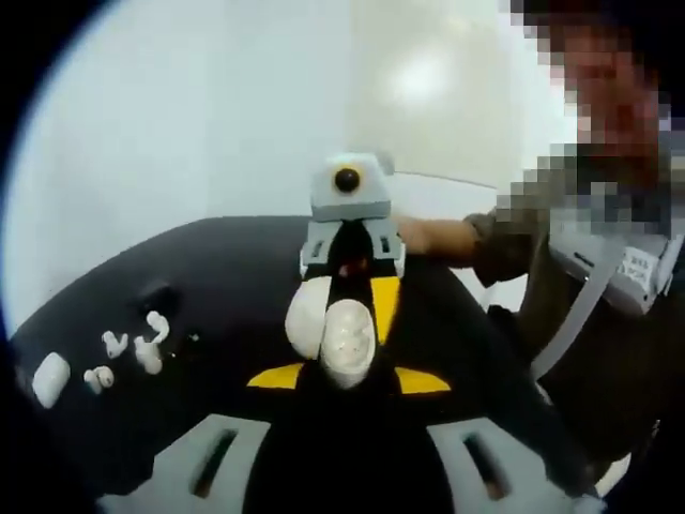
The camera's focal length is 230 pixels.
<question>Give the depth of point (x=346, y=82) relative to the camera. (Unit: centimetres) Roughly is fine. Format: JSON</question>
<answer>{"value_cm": 52}</answer>
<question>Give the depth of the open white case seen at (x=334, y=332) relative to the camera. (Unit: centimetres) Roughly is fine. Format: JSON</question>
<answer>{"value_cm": 13}</answer>
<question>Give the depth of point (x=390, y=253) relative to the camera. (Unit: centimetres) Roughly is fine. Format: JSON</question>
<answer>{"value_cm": 18}</answer>
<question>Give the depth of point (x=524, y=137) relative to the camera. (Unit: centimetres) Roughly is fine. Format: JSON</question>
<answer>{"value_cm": 54}</answer>
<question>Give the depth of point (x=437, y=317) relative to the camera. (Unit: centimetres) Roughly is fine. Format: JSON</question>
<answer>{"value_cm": 19}</answer>
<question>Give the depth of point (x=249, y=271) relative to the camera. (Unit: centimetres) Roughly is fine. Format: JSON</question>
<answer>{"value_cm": 27}</answer>
